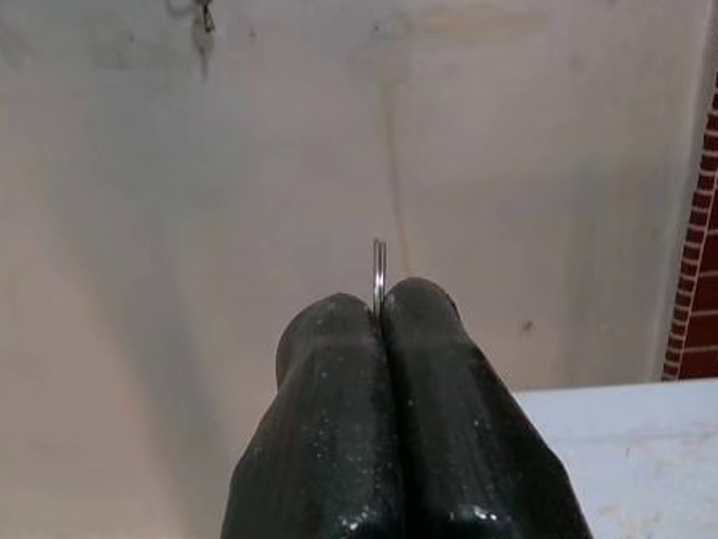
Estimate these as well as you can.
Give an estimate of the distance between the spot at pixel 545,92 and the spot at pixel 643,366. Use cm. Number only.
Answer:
35.8
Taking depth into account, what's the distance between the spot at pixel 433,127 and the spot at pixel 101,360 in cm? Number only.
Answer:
51.9
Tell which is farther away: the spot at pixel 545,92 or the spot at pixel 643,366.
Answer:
spot at pixel 643,366
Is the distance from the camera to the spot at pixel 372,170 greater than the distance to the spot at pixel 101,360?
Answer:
No
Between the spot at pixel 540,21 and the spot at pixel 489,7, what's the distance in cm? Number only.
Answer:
4.9
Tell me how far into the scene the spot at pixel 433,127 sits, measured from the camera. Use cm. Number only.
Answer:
65.4
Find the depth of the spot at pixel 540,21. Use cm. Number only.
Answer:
59.7
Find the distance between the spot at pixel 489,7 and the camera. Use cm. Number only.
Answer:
59.3
